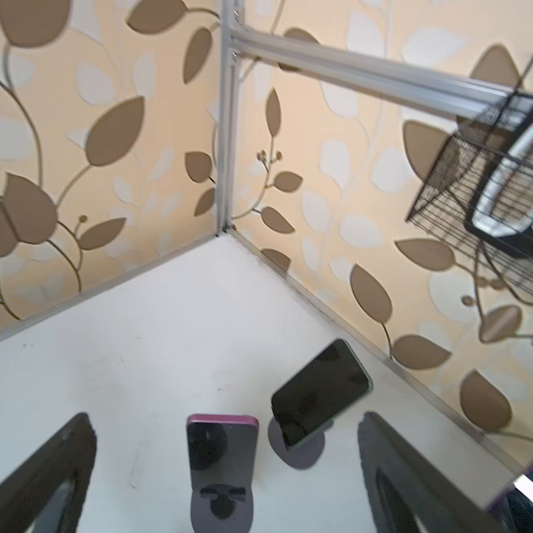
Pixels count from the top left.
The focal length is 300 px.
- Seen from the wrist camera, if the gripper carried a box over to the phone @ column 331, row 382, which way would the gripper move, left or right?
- right
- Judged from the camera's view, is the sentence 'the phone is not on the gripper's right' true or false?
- false
